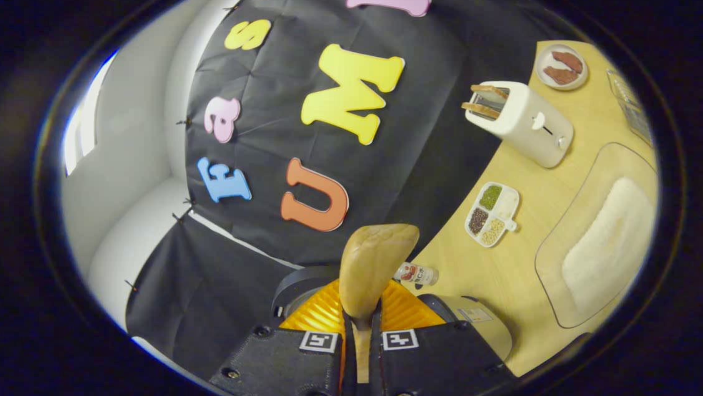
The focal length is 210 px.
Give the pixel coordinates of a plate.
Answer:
(560, 66)

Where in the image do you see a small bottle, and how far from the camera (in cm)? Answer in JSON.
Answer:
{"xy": [417, 274], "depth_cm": 49.8}

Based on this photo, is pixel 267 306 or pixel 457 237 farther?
pixel 267 306

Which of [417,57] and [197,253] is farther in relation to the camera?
[197,253]

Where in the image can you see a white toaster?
(528, 122)

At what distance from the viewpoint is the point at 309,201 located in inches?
31.81

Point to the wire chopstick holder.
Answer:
(629,101)

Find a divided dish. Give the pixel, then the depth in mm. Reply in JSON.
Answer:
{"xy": [492, 214], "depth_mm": 403}

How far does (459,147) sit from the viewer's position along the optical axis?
0.563m

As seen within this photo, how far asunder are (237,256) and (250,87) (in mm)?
1045

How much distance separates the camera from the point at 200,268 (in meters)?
0.886

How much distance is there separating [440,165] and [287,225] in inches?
27.66

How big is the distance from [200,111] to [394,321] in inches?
47.78

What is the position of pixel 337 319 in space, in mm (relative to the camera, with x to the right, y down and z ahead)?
(-8, 71, 84)

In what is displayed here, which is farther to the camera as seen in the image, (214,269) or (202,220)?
(202,220)

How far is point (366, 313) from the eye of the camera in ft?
0.307

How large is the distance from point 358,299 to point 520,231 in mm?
412

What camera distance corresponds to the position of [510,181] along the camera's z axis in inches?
15.26

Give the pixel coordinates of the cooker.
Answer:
(485, 326)

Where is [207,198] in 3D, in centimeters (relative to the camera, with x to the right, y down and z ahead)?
(-86.5, 0.3, 96.9)

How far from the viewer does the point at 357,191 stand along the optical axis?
2.420 ft

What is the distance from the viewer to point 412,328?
7.4cm

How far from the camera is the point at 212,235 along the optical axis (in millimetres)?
1074
